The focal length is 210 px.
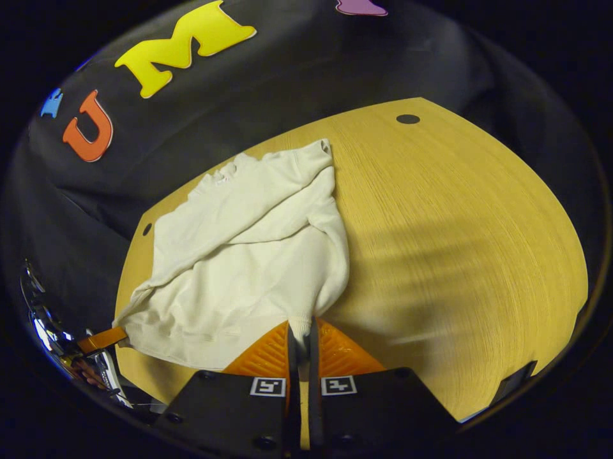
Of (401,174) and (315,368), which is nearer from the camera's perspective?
(315,368)

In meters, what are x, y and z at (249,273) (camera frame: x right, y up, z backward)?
(-0.074, -0.065, -0.257)

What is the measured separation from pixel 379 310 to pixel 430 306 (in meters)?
0.054

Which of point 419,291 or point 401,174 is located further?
point 401,174

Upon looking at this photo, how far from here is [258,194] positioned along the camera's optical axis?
332 mm

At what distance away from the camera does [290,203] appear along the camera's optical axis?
0.997 feet

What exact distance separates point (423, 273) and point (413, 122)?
0.379 metres

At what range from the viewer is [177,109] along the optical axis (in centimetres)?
38.0

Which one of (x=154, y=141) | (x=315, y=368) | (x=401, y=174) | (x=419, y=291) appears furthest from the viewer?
(x=154, y=141)

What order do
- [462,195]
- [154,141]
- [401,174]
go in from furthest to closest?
[154,141]
[401,174]
[462,195]

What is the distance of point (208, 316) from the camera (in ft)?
0.771

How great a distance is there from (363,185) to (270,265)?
0.187 m

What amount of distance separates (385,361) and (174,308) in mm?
315

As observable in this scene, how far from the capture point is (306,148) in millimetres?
348

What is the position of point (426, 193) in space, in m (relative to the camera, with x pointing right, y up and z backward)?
(0.165, 0.057, -0.244)

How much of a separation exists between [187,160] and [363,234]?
0.591 meters

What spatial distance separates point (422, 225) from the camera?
22.2cm

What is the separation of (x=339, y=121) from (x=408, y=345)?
21.03 inches

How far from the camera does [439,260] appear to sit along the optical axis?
0.621 feet

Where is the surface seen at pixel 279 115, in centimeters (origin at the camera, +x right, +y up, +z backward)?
(-7.0, 34.9, -46.8)

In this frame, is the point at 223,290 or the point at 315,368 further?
the point at 223,290

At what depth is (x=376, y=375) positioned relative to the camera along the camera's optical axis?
62mm

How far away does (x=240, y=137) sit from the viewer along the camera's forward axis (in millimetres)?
511
